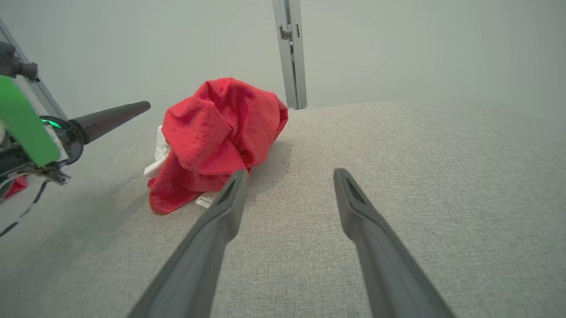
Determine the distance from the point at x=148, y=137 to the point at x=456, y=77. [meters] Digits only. 0.877
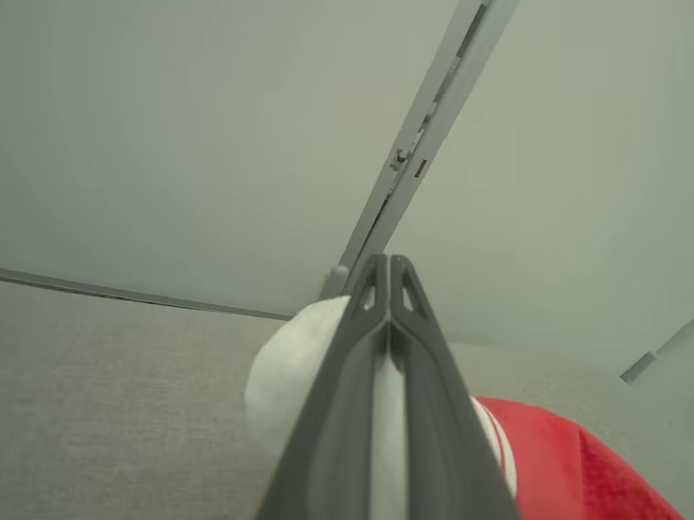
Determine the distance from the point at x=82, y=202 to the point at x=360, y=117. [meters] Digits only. 0.460
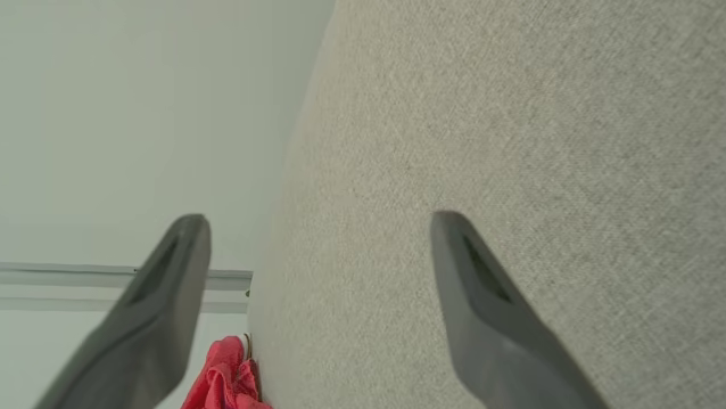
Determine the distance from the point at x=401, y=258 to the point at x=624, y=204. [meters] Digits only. 0.131
